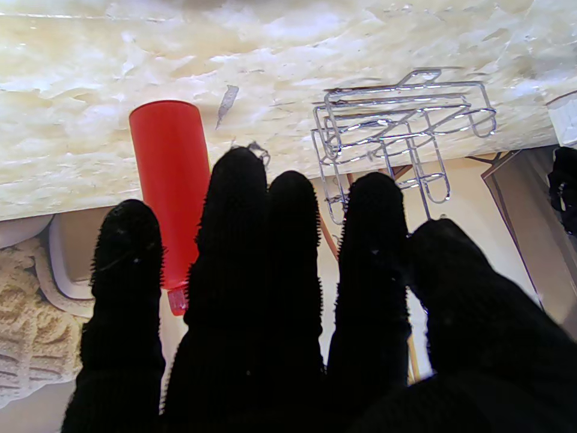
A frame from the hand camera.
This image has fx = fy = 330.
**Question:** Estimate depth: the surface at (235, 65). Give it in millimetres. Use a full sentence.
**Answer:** The depth of the surface at (235, 65) is 188 mm.

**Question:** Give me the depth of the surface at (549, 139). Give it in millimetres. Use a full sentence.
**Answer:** In camera coordinates, the surface at (549, 139) has a depth of 709 mm.

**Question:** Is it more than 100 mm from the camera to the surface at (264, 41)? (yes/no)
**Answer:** yes

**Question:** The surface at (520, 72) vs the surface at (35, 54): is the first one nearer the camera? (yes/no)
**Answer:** no

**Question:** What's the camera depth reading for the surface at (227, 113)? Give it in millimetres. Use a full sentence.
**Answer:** The surface at (227, 113) has a depth from the camera of 248 mm.

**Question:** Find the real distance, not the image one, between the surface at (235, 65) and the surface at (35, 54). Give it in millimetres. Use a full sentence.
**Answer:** distance from the surface at (235, 65) to the surface at (35, 54) is roughly 94 mm

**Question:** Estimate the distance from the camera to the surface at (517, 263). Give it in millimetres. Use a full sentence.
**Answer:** The surface at (517, 263) is at a depth of 656 mm.

